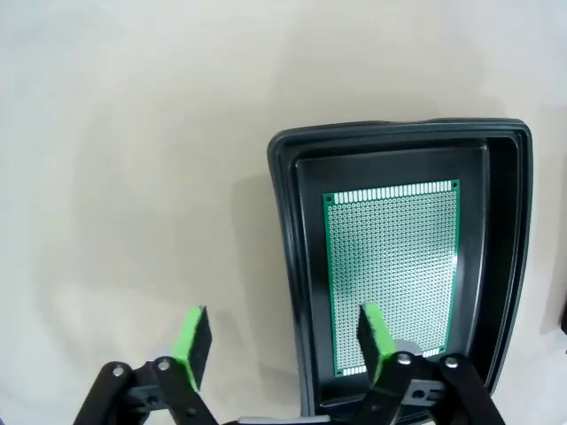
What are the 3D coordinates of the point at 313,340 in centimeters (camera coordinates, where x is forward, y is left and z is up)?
(17.8, -1.7, -7.3)

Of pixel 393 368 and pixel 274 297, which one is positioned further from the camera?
pixel 274 297

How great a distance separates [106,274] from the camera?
0.167 metres

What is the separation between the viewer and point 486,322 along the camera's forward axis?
0.576 ft

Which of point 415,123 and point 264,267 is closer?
point 415,123

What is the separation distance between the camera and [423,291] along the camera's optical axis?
0.179 m

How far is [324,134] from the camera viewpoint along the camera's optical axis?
12.6 cm

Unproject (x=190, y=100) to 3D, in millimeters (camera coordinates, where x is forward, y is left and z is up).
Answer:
(148, 47, 58)

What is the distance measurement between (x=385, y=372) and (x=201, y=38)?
0.551 ft

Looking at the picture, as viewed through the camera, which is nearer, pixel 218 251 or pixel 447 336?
pixel 218 251

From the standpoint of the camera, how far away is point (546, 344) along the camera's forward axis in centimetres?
20.4

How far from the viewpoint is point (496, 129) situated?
130mm

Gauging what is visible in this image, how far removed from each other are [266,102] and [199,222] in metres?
0.070

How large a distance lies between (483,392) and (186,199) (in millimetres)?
155

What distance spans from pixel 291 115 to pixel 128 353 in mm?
179

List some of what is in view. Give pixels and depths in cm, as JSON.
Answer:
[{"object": "BCB", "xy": [392, 274], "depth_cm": 17.5}]

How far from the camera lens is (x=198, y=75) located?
146mm

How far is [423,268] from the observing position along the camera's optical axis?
17.5 cm
